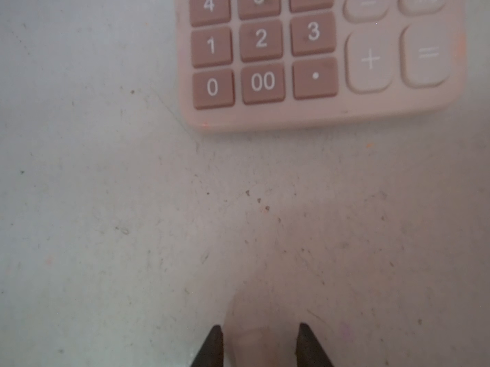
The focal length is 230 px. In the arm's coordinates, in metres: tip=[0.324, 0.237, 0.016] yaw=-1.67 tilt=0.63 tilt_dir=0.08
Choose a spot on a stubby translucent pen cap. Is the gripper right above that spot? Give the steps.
Stubby translucent pen cap: at (257, 365)
Going straight down, the gripper lands at: (254, 332)
Offset right in the image: about 0.001 m
Offset up in the image: about -0.013 m
Image right, in the arm's axes = (cos(yaw), sin(yaw)) = (cos(-1.67), sin(-1.67)) = (-0.099, -0.995)
Image up, in the arm's axes = (-sin(yaw), cos(yaw)) = (0.995, -0.099)
Move = offset right * image right + offset up * image up = 0.001 * (-0.099, -0.995) + (-0.013) * (0.995, -0.099) = (-0.013, 0.000) m
Goal = tip + move = (0.324, 0.237) + (-0.013, 0.000) = (0.311, 0.237) m
Distance to move = sqrt((-0.013)^2 + 0.000^2) = 0.013 m
Lined up (within 0.02 m)? 0.013 < 0.02, so yes
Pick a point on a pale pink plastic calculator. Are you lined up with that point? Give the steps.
Pale pink plastic calculator: at (314, 71)
Going straight down, the gripper lands at: (254, 332)
Offset right in the image: about 0.028 m
Offset up in the image: about 0.100 m
Image right, in the arm's axes = (cos(yaw), sin(yaw)) = (cos(-1.67), sin(-1.67)) = (-0.099, -0.995)
Image up, in the arm's axes = (-sin(yaw), cos(yaw)) = (0.995, -0.099)
Move = offset right * image right + offset up * image up = 0.028 * (-0.099, -0.995) + 0.100 * (0.995, -0.099) = (0.097, -0.038) m
Goal = tip + move = (0.324, 0.237) + (0.097, -0.038) = (0.421, 0.199) m
Distance to move = sqrt(0.097^2 + (-0.038)^2) = 0.104 m
Lined up (within 0.02 m)? 0.104 >= 0.02, so no
